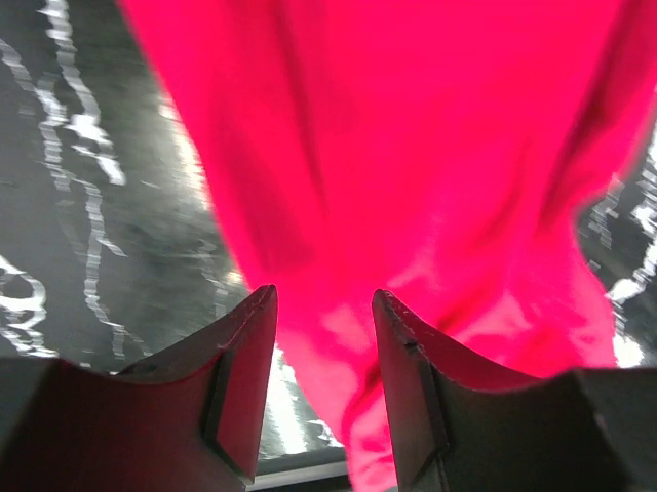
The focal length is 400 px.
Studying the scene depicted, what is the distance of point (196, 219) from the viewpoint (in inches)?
6.38

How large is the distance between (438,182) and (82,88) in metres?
0.134

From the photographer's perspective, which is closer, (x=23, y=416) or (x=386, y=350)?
(x=23, y=416)

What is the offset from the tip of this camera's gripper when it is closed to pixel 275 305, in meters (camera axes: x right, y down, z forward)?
(-0.019, 0.003, 0.008)

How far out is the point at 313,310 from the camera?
0.584 ft

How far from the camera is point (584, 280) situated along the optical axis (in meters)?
0.172

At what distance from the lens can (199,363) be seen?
0.262 ft

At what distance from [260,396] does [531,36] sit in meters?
0.150

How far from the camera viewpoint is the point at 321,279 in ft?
0.567

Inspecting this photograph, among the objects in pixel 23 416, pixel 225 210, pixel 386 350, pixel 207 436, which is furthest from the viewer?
pixel 225 210

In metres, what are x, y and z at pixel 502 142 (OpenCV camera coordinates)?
(0.066, -0.041, 0.153)

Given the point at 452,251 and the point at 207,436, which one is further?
the point at 452,251

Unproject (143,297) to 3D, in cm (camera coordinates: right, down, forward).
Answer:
(-8.3, 2.1, 17.7)

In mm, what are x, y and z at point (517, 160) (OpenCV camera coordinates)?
(74, -35, 156)

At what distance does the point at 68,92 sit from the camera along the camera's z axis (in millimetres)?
137

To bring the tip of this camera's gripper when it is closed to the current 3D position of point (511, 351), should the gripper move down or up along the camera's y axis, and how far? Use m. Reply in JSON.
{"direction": "down", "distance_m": 0.029}

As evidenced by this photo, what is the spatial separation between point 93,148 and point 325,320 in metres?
0.116

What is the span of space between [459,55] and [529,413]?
0.128 meters

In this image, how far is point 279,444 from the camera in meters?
0.227

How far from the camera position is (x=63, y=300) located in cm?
17.5

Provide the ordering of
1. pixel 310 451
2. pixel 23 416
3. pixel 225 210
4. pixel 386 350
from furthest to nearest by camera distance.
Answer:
1. pixel 310 451
2. pixel 225 210
3. pixel 386 350
4. pixel 23 416

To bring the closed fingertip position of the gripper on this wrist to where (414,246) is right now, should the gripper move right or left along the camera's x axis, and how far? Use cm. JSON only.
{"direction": "right", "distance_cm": 3.8}

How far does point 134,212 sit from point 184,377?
113mm

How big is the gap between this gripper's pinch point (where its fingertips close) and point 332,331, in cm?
3.9

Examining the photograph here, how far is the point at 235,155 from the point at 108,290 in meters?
0.086

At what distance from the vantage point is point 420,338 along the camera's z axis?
0.097 metres
